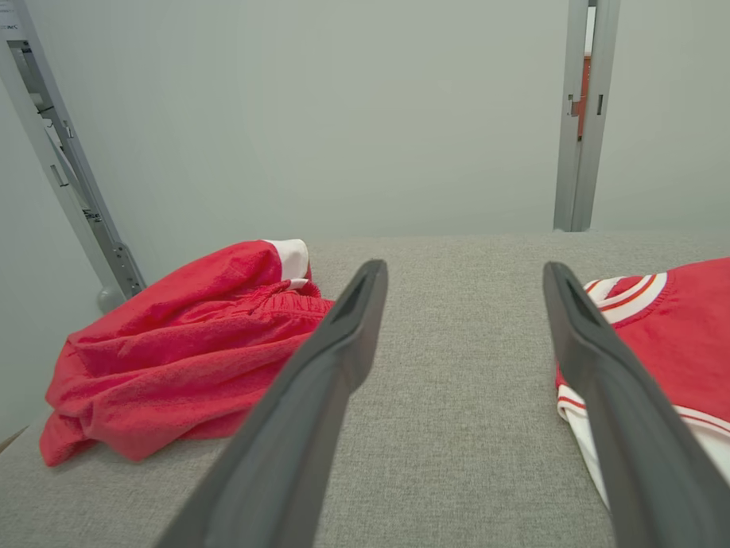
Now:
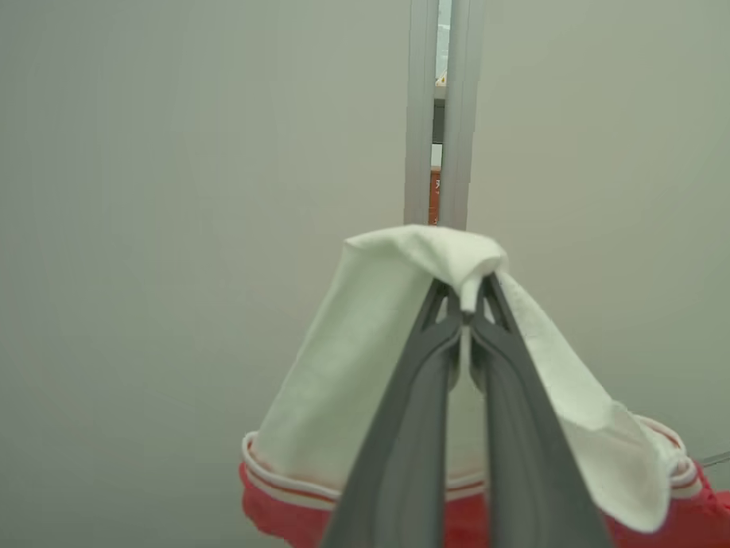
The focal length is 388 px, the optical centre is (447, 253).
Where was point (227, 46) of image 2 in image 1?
out of view
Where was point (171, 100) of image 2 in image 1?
out of view
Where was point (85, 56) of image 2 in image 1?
out of view
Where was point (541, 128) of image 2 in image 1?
out of view
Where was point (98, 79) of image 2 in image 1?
out of view
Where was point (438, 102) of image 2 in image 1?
out of view
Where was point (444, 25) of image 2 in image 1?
out of view
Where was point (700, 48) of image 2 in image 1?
out of view
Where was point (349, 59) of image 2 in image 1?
out of view
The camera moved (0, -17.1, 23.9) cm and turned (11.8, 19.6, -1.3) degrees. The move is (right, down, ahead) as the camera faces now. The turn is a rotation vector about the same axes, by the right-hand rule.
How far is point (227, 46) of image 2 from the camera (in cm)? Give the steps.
Match in image 1: out of view, so can't triangulate
Depth by eye ≈ 38.7 cm
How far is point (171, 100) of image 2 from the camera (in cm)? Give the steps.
Match in image 1: out of view, so can't triangulate
Depth by eye ≈ 38.5 cm
